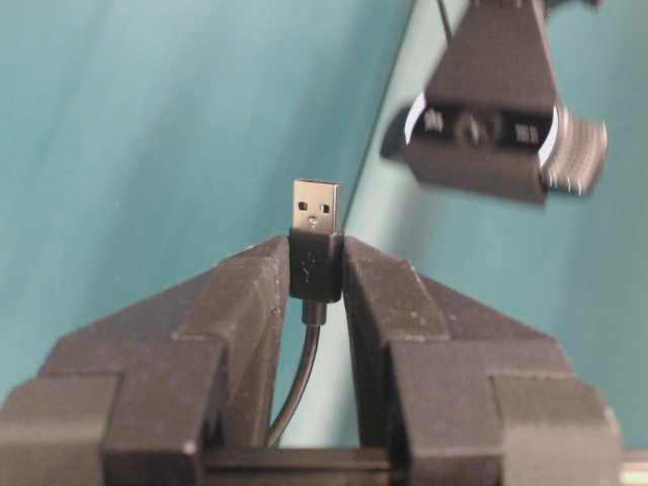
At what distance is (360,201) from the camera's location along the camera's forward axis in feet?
1.819

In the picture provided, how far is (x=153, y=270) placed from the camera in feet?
1.204

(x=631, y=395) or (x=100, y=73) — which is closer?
(x=100, y=73)

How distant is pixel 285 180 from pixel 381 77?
15.5 cm

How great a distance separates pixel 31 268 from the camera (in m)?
0.302

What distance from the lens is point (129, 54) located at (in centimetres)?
33.0

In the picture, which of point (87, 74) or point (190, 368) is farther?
point (87, 74)

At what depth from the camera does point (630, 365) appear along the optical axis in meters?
0.586

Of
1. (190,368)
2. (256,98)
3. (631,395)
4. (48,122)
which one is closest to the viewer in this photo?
(190,368)

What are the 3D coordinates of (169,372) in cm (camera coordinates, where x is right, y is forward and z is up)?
(-1.7, 7.5, -1.4)

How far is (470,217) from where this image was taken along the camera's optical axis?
0.656 metres

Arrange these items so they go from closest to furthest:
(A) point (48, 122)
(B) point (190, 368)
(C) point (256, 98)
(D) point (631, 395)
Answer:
1. (B) point (190, 368)
2. (A) point (48, 122)
3. (C) point (256, 98)
4. (D) point (631, 395)

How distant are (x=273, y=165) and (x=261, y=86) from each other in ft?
0.176

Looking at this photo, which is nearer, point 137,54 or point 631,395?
point 137,54

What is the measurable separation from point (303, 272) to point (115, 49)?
0.701 ft

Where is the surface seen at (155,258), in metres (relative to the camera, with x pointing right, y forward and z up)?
(-0.092, 0.367, -0.004)

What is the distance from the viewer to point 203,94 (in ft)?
1.244

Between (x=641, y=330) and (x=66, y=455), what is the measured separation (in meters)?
0.621

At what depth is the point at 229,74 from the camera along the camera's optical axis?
0.395 meters

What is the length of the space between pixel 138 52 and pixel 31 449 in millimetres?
303

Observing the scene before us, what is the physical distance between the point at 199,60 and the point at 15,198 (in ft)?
0.446

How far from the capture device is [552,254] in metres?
0.632

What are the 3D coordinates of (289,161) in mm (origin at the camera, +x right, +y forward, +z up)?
(-22, 461, 64)
